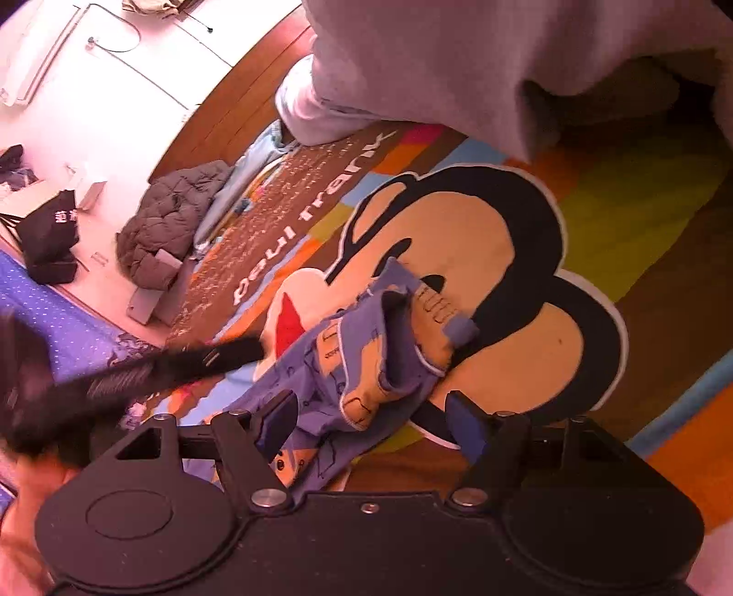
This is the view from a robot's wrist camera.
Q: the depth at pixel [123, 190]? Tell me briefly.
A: The depth is 159.1 centimeters.
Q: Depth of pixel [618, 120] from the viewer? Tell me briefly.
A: 16.8 centimeters from the camera.
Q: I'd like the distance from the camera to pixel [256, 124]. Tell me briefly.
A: 153.1 centimeters or so.
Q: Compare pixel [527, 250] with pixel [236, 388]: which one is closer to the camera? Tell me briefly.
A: Pixel [527, 250].
